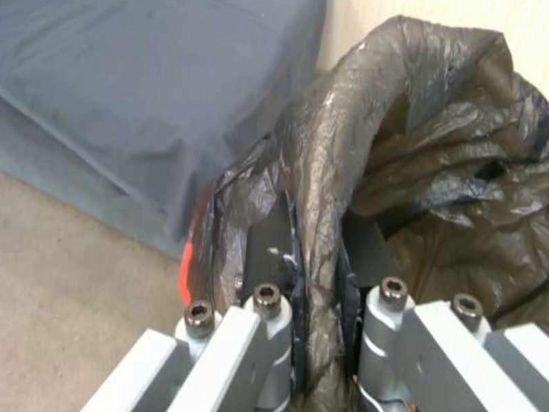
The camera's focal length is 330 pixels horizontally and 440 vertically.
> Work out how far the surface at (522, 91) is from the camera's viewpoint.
About 19.6 centimetres from the camera.
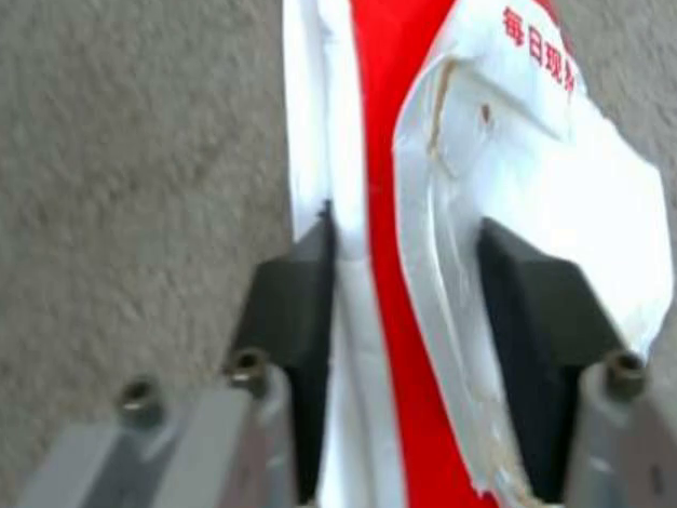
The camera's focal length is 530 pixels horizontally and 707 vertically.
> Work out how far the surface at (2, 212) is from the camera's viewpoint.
About 11.0 centimetres from the camera.
